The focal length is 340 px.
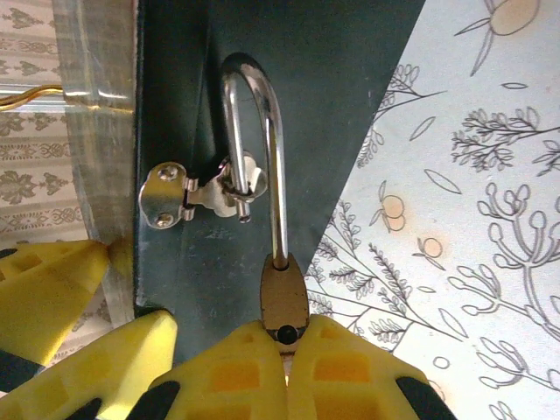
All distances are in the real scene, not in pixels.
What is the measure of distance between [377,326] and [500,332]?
0.05 meters

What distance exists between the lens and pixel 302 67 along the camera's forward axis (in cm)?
9.4

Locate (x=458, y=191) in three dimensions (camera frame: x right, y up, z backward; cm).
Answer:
(5.5, 0.6, -10.6)

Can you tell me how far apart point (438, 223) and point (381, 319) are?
50mm

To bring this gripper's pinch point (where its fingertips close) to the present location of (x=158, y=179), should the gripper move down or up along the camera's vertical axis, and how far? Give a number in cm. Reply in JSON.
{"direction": "up", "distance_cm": 4.3}

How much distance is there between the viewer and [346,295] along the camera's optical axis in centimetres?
15.5

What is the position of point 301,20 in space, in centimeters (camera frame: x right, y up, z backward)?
(0.5, 4.7, -8.5)

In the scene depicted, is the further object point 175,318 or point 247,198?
point 175,318

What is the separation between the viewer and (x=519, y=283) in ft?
0.31

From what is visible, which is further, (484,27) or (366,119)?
(366,119)

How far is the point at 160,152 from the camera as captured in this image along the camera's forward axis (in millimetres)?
83

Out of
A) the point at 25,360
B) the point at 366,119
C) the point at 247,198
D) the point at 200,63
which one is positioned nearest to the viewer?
the point at 200,63

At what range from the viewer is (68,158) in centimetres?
73.4

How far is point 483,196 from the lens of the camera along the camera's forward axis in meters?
0.10

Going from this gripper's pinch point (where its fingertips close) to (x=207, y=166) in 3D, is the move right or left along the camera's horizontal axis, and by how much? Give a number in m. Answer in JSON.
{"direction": "left", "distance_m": 0.021}

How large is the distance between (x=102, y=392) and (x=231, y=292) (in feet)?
0.18

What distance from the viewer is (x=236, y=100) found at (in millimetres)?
83

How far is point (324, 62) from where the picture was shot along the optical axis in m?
0.10

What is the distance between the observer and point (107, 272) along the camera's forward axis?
0.18m

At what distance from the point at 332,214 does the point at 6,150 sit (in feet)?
2.59

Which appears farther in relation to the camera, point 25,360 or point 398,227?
point 25,360

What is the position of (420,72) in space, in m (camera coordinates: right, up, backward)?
(0.045, 0.045, -0.110)

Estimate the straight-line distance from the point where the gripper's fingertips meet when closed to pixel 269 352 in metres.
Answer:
0.02

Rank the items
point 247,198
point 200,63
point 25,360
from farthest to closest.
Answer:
1. point 25,360
2. point 247,198
3. point 200,63

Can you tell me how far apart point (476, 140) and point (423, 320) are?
66mm

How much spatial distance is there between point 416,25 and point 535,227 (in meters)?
0.07

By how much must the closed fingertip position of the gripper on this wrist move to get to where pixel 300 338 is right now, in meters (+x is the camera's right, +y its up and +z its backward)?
(0.003, 0.006, 0.014)
